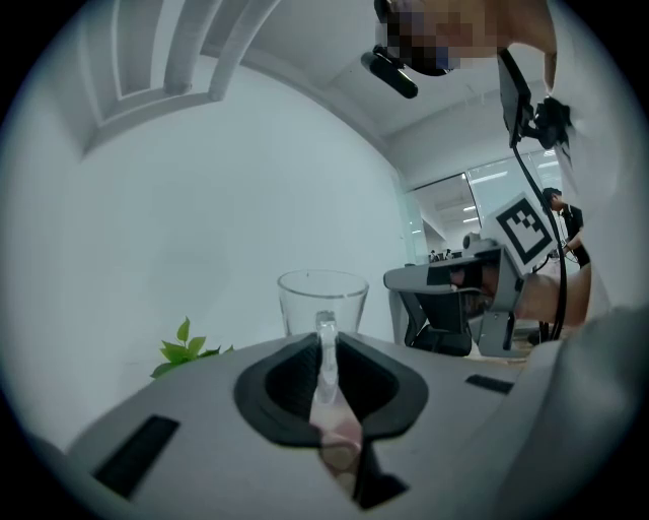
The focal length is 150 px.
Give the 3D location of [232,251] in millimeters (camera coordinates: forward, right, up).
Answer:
(493, -335, 29)

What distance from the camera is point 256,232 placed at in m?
0.560

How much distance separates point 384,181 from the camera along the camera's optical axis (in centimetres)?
149.4

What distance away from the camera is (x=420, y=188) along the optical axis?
2.057m

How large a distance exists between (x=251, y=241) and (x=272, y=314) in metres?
0.295

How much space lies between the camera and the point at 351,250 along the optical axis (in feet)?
3.068

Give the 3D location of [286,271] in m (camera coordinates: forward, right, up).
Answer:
(0.628, -0.169, -0.052)

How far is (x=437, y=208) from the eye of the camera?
2516mm

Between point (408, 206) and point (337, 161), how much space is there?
135.7 centimetres

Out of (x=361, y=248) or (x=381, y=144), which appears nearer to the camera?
(x=361, y=248)

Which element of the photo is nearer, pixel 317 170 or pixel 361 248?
pixel 317 170

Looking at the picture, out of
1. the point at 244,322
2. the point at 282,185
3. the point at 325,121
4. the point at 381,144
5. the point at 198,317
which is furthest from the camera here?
the point at 381,144

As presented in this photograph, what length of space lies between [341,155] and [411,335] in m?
1.578

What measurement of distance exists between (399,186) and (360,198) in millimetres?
1121

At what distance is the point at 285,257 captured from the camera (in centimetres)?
63.4

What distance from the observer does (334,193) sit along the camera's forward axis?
89.7 centimetres

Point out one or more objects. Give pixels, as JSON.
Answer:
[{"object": "clear handle", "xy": [325, 340]}, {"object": "cup", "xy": [322, 298]}]

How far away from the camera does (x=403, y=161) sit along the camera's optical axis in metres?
2.148
